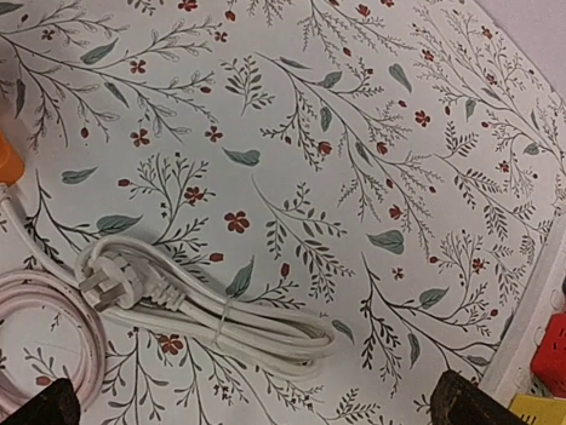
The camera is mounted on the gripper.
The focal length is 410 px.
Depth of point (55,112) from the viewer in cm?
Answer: 26.9 centimetres
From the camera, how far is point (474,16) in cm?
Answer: 43.7 centimetres
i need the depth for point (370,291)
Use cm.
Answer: 30.6 centimetres
